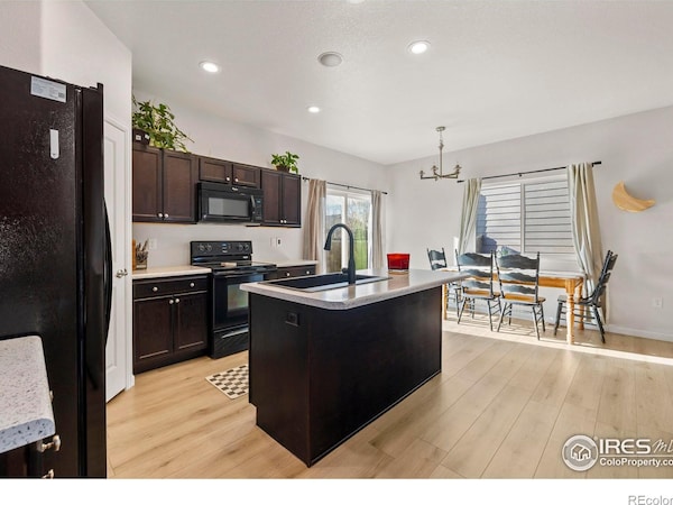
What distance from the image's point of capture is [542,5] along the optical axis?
2059 mm

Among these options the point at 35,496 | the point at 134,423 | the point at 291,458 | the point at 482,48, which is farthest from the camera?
the point at 482,48

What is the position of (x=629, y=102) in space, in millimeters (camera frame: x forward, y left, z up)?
(3540, -3264, 1665)

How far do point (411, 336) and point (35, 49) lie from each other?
2912 mm

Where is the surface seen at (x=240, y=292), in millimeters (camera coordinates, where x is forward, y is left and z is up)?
(3447, 1016, -424)

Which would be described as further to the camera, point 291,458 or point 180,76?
point 180,76

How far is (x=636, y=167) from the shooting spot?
3.85m

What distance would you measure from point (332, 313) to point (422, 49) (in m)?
2.19

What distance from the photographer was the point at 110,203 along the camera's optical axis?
2386 millimetres

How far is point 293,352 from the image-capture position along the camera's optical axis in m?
1.79

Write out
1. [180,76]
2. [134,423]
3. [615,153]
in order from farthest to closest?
[615,153]
[180,76]
[134,423]

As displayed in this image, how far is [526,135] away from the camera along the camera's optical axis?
464 cm

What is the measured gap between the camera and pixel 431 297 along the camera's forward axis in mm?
2736

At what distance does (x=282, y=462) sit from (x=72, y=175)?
165 centimetres

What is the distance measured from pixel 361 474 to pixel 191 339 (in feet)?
7.05

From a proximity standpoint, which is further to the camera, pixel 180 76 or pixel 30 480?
pixel 180 76

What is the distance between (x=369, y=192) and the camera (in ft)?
19.8

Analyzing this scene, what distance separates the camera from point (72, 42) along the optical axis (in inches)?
79.9

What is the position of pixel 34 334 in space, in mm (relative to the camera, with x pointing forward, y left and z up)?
(985, 909, -248)

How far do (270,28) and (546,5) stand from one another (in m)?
1.84

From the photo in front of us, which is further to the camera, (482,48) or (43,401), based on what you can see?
(482,48)

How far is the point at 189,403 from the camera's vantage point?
7.81ft

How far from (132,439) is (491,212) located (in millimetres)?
5193
